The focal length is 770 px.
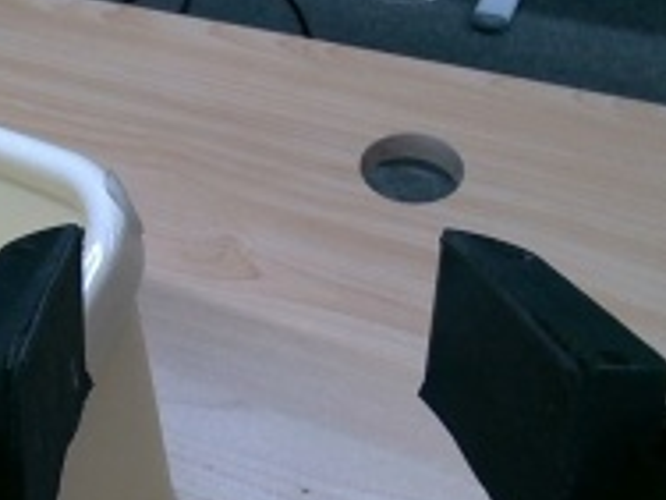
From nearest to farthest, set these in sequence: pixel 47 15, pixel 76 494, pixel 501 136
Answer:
pixel 76 494
pixel 501 136
pixel 47 15

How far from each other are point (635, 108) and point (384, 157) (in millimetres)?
130

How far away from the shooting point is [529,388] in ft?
0.272

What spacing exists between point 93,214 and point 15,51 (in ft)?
1.130

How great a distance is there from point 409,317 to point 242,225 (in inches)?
3.54

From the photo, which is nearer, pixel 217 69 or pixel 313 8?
pixel 217 69

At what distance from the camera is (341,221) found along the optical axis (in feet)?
1.214

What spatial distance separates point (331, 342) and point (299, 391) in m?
0.027

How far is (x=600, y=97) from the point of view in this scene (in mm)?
429

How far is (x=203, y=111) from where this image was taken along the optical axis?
42.0 cm

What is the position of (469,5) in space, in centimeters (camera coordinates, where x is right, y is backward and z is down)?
(26.4, -159.3, -48.8)

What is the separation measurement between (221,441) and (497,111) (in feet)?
0.758

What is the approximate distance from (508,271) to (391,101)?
34.5 centimetres

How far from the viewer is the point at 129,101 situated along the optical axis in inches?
16.68

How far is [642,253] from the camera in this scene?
363 mm

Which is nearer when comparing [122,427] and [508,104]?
[122,427]

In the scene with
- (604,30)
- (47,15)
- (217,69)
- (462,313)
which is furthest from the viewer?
(604,30)

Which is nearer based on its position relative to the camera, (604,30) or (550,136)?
(550,136)

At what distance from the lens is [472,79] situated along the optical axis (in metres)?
0.439

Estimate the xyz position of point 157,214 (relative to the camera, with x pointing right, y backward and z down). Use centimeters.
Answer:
(-8.6, -36.9, -1.7)

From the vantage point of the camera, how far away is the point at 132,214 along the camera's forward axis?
17.0 centimetres

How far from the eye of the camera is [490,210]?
0.377 m

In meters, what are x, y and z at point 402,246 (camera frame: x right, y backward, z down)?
(0.030, -0.361, -0.002)
